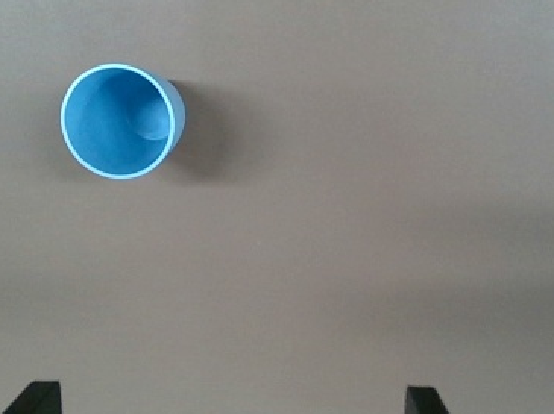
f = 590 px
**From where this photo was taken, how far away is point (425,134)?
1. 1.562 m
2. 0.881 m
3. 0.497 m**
3. 0.497 m

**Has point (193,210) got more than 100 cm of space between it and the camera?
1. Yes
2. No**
2. No

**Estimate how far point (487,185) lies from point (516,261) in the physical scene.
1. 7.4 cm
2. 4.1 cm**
1. 7.4 cm

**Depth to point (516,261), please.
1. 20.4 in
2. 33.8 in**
1. 20.4 in

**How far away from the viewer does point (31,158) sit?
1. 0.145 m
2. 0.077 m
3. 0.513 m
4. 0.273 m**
3. 0.513 m

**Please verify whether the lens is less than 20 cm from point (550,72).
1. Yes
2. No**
2. No

